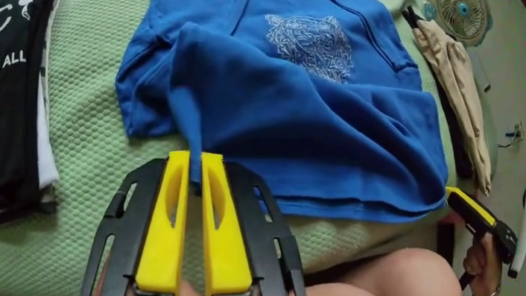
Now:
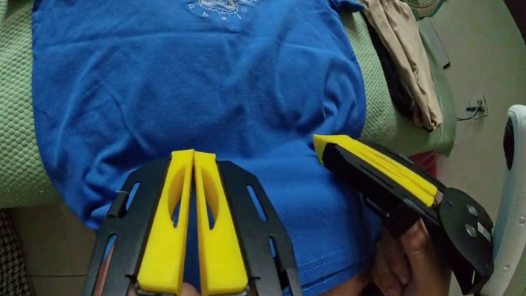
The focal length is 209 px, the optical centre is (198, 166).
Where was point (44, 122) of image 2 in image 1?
hidden
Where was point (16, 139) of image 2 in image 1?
hidden
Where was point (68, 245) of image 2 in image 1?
hidden
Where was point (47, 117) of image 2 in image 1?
hidden
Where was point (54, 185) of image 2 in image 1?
out of view
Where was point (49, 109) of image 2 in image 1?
hidden
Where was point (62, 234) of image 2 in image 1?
hidden
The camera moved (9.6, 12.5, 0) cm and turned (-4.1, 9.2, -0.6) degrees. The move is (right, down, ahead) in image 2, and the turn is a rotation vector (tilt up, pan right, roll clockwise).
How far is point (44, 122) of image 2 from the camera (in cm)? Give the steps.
Match in image 1: hidden, so can't triangulate
Estimated depth: about 19.3 cm
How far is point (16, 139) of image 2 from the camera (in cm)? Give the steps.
Match in image 1: hidden, so can't triangulate
Estimated depth: about 18.5 cm
